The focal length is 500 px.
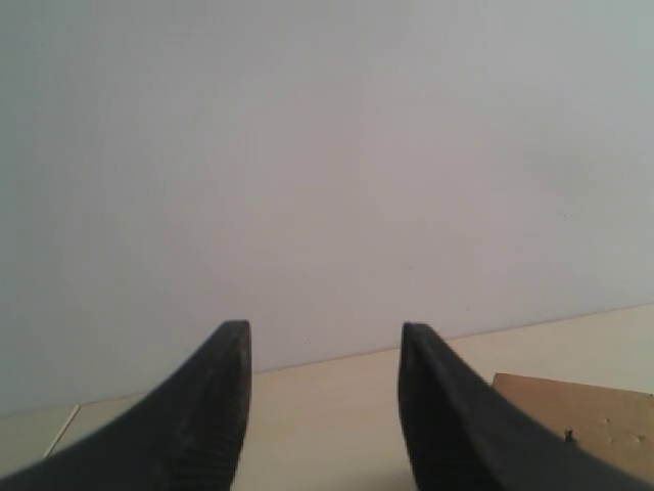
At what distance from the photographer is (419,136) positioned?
0.66 m

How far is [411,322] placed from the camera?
2.503 feet

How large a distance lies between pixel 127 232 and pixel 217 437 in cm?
63.5

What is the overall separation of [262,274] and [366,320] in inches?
6.84

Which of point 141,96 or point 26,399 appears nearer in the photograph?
point 141,96

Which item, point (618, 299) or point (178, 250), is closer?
point (178, 250)

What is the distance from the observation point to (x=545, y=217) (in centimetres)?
71.9

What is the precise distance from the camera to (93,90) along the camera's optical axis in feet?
1.99

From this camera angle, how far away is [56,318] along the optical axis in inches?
27.90

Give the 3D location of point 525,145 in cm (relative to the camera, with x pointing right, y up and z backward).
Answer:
(26.8, 10.3, -67.8)

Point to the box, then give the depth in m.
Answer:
[571,417], 0.417 m

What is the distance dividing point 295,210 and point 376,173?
0.12 metres

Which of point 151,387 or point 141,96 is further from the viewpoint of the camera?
point 151,387

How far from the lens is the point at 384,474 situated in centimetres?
53.6

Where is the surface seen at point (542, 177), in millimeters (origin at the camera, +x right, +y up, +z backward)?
(298, 62, -697)

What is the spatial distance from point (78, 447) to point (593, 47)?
725mm

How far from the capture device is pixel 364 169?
0.67 metres

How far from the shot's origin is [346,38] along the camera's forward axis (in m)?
0.61
